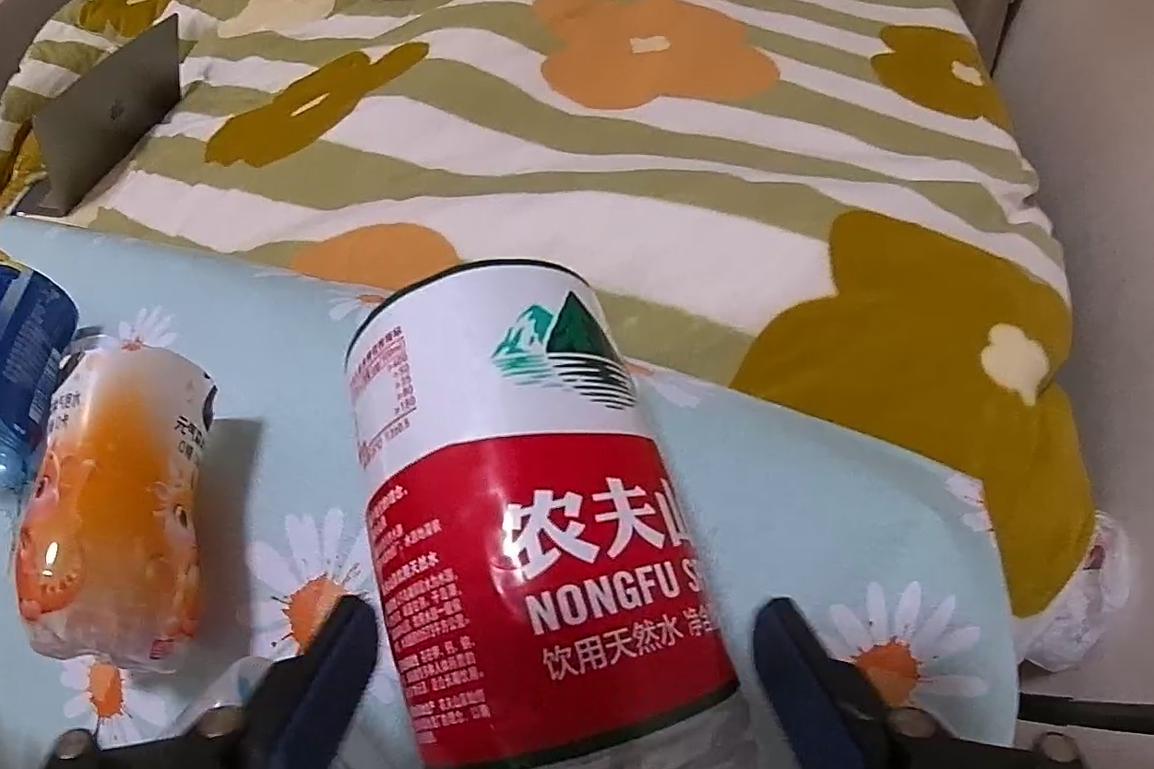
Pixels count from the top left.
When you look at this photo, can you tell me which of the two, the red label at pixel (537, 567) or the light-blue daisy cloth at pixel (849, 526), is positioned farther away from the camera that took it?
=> The light-blue daisy cloth is further.
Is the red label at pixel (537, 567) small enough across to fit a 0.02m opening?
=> no
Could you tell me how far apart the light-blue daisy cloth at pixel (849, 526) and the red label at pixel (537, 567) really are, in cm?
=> approx 10.0cm
